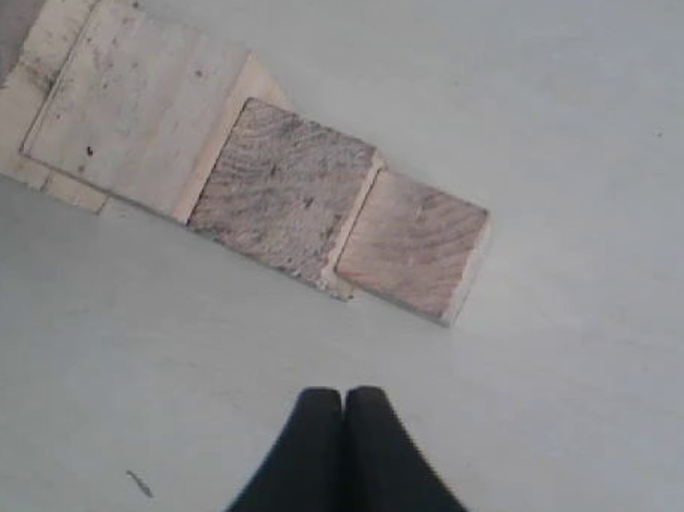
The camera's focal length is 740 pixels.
Measure the straight-line distance from pixel [627, 253] to pixel [442, 17]. Measure in metres.
0.113

I'd like the distance from the camera to pixel [395, 210]. Measure in metres.
0.235

Can you tell how far pixel [139, 75] is from the camera in metres?
0.235

At what distance from the camera does pixel [442, 17] appear in metres?
0.285

Work out how far pixel [90, 90] is from the camera's viewpoint. Measure in metres.
0.238

